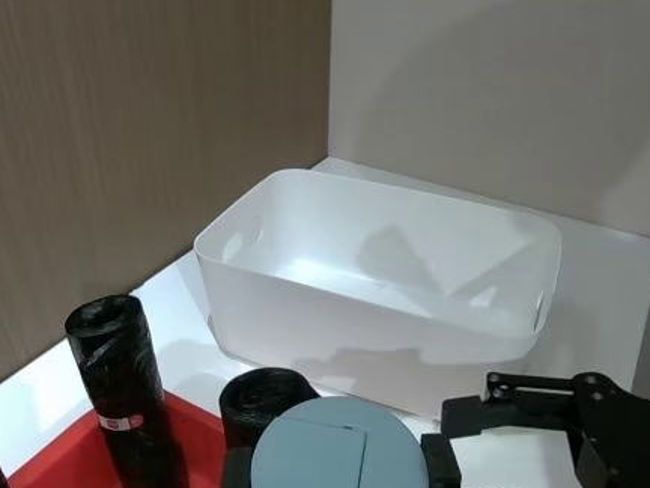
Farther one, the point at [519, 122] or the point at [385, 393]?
The point at [519, 122].
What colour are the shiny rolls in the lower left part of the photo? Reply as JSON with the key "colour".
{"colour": "black"}
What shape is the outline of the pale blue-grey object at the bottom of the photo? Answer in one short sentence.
It has a rounded, roughly circular outline.
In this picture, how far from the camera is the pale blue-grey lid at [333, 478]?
16.3 cm.
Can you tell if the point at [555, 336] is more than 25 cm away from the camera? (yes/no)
Yes.
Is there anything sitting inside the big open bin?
No, it's empty.
